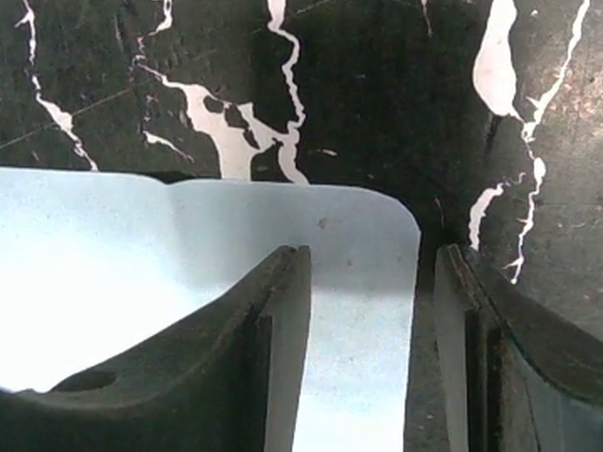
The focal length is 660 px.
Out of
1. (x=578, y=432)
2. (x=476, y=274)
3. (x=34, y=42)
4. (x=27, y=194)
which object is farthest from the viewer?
(x=27, y=194)

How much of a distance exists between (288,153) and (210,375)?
0.071m

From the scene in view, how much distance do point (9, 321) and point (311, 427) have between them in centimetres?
8.3

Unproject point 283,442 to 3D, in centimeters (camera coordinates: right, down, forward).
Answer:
(-0.3, 3.7, 11.8)

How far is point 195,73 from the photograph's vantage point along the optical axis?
0.447 feet

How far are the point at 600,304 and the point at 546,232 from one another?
0.082 feet

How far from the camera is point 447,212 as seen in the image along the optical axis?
0.473 ft

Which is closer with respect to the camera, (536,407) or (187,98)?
(536,407)

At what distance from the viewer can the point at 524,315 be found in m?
0.095

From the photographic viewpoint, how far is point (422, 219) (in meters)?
0.146

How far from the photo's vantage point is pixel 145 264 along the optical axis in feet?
0.540

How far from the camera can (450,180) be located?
5.50 inches

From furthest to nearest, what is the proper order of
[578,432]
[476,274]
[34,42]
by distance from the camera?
[34,42] > [476,274] > [578,432]

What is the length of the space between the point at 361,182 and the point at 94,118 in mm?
59

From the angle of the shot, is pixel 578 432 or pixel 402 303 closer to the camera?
pixel 578 432

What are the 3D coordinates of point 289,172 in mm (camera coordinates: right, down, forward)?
(-2, -12, 145)

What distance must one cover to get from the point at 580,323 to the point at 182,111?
10.4 cm

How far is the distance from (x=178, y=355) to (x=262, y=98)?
0.213 feet

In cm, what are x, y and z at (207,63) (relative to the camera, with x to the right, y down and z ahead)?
(-1.9, -3.3, 13.5)

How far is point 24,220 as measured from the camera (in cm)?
16.3

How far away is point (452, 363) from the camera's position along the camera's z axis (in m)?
0.148

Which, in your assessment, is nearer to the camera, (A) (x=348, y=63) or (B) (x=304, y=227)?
(A) (x=348, y=63)

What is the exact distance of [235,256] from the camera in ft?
0.522
